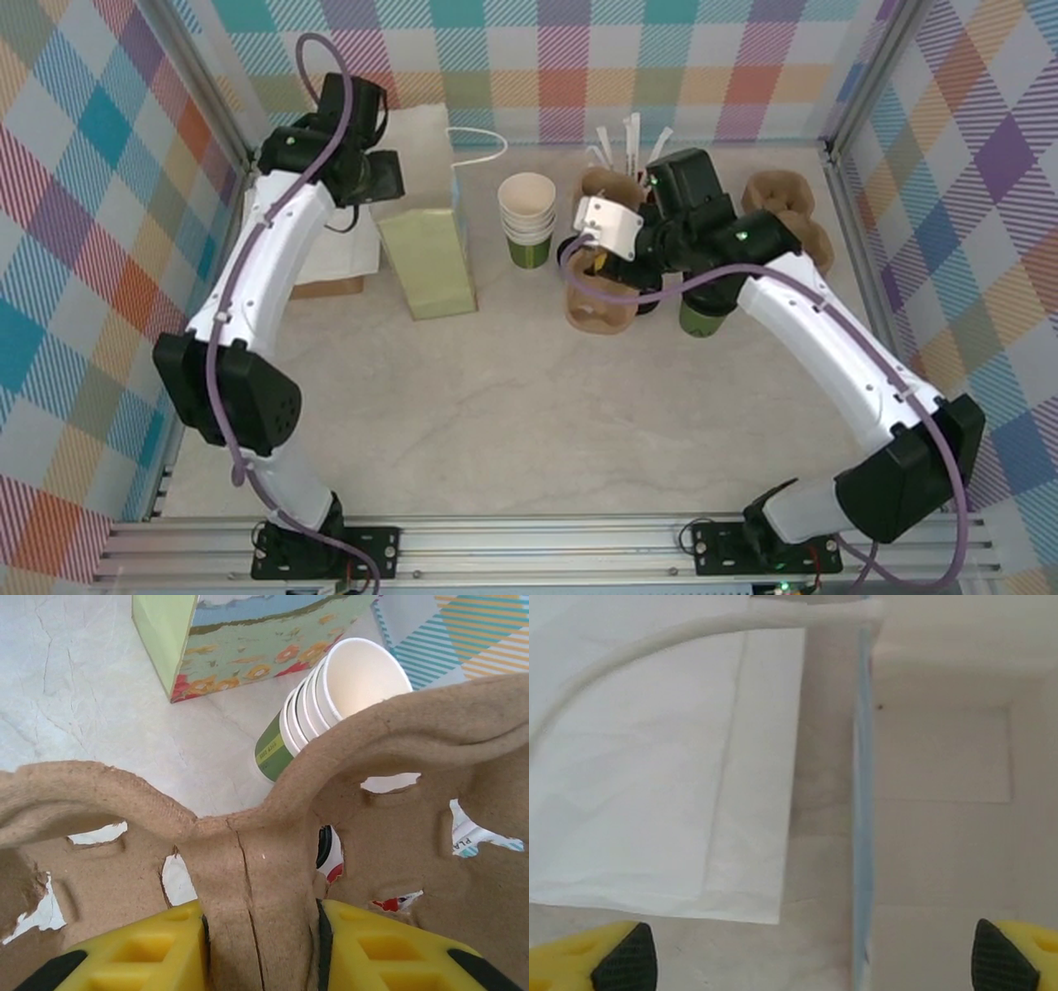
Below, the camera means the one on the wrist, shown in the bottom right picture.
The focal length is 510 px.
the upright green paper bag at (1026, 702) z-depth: 32.6cm.
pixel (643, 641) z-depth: 31.7cm.
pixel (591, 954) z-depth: 7.9cm.
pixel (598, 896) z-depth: 29.6cm.
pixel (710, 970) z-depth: 34.7cm.
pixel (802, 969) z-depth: 34.3cm.
